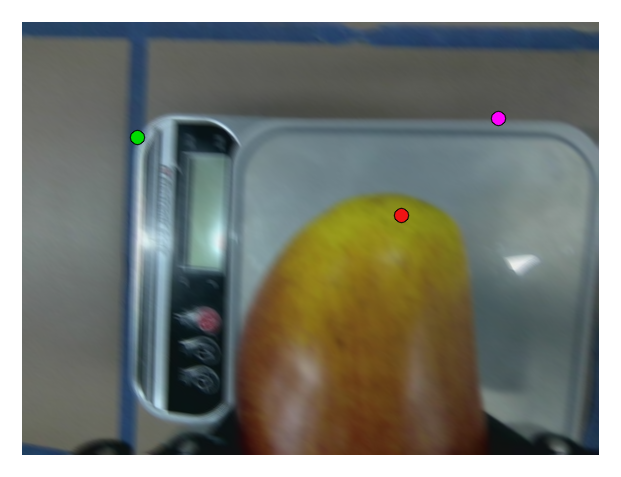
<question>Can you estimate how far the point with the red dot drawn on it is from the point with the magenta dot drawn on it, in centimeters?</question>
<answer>10.1</answer>
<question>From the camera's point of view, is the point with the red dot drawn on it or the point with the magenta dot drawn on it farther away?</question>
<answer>point with the magenta dot drawn on it</answer>
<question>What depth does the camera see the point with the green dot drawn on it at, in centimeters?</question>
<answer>22.0</answer>
